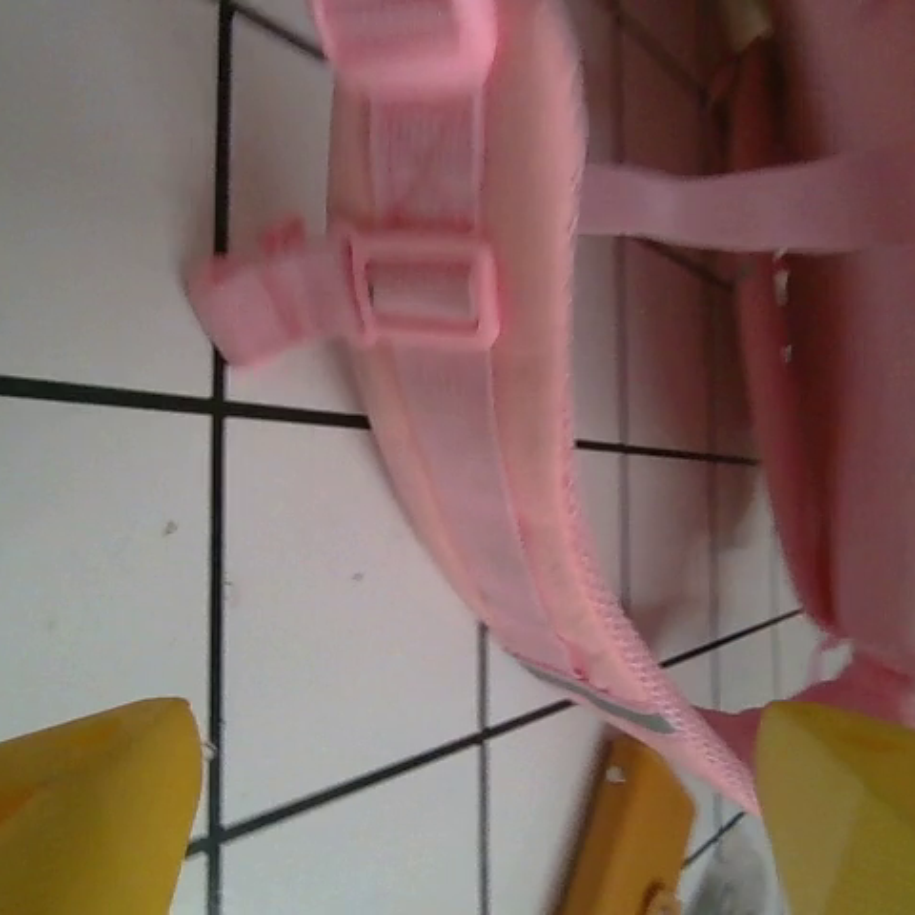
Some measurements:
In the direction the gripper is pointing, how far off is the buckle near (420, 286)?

8 centimetres

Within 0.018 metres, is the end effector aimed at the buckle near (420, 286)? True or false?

false

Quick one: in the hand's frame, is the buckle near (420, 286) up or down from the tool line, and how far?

4 centimetres up

